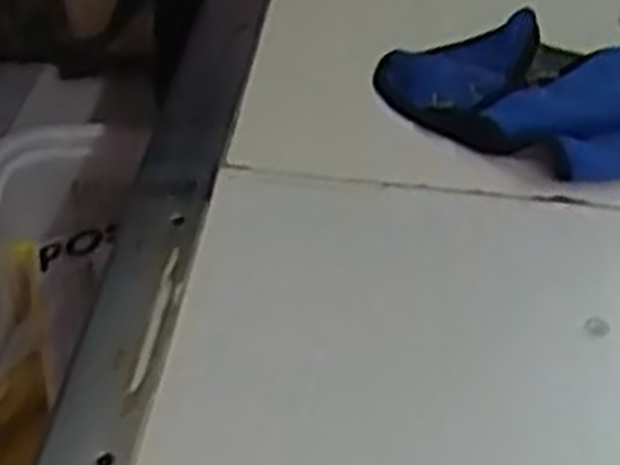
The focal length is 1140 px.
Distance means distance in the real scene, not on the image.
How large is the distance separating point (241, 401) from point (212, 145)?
0.729 ft

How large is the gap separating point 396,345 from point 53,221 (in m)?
1.10

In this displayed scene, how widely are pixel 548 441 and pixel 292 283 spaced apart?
187 millimetres

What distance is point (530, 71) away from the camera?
867 millimetres

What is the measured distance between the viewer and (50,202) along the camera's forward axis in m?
1.64

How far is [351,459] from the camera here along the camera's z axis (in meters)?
0.61

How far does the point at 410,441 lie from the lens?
62.1 centimetres

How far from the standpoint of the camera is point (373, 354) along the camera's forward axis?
67.0 centimetres

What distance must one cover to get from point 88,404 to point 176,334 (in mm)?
65

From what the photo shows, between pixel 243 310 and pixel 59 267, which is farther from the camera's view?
pixel 59 267

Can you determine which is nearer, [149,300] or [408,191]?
[149,300]

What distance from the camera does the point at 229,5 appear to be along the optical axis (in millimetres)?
948

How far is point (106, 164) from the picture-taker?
1.62 metres

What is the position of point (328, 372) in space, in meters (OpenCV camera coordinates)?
(0.011, 0.080, 0.659)

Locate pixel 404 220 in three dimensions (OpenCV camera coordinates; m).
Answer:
(0.062, -0.008, 0.750)

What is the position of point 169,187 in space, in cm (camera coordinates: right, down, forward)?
(-9.5, -3.1, 77.1)

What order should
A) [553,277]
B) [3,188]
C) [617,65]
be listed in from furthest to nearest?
1. [3,188]
2. [617,65]
3. [553,277]

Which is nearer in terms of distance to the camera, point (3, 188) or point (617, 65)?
point (617, 65)

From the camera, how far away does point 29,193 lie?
63.67 inches

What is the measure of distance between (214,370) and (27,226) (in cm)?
111.4

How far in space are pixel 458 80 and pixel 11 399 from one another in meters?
0.67

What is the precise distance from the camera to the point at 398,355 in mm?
670

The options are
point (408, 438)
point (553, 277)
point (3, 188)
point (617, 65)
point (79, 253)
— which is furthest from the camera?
point (3, 188)
